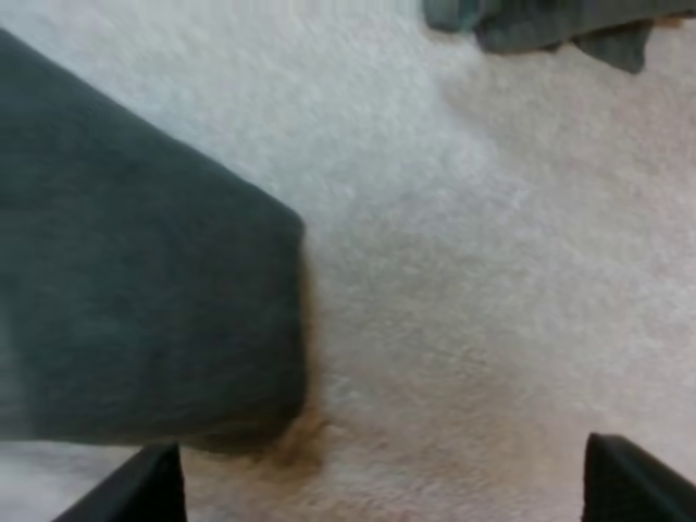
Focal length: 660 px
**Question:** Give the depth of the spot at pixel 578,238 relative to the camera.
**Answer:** 35.7 cm

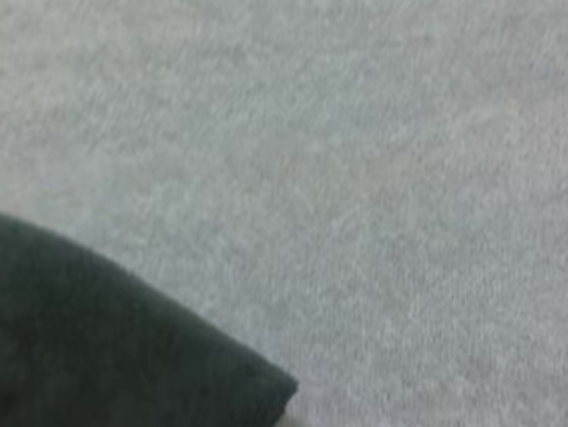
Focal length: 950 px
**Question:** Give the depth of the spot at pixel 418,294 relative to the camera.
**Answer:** 41.6 cm

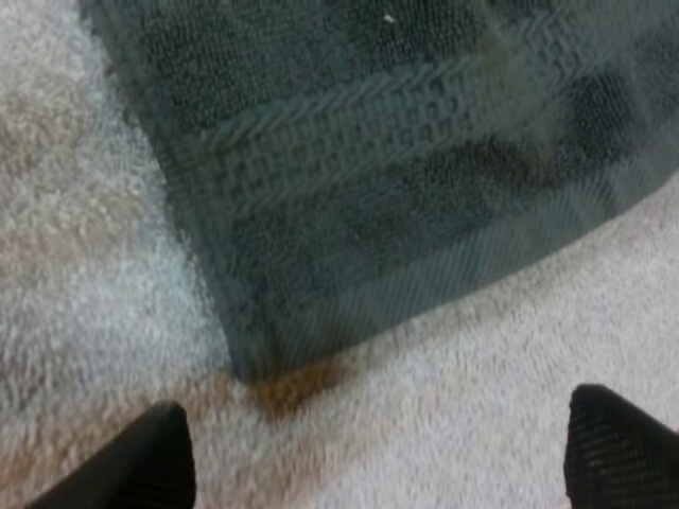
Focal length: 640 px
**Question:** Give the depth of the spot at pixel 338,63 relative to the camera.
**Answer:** 18.4 cm

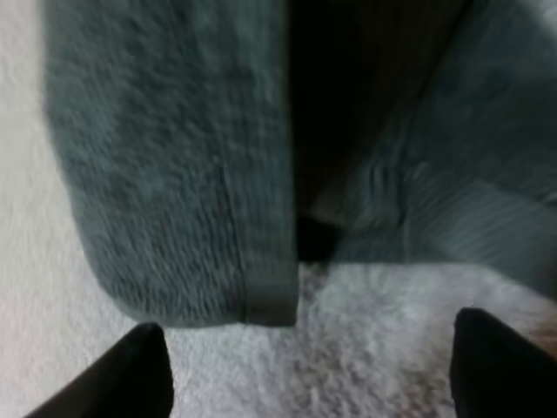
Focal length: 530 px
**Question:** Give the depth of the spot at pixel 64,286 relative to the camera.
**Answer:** 23.8 cm

